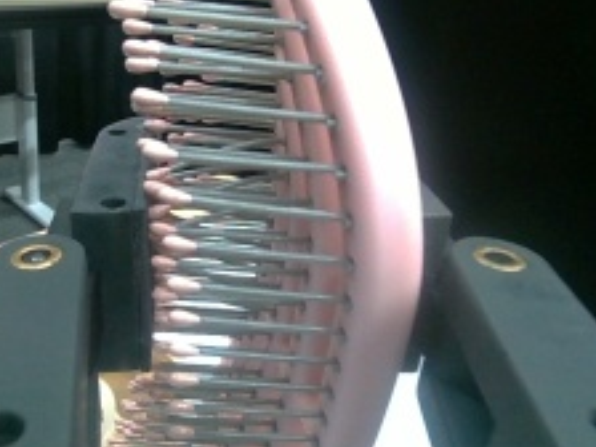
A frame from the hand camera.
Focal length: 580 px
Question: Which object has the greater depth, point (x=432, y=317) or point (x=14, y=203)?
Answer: Point (x=14, y=203)

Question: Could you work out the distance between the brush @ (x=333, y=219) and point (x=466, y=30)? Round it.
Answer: 120 centimeters

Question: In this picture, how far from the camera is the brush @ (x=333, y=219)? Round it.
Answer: 8 centimeters

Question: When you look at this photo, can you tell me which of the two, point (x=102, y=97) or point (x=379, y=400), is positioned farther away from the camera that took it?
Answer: Point (x=102, y=97)

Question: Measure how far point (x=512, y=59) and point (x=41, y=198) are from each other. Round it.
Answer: 151 centimeters

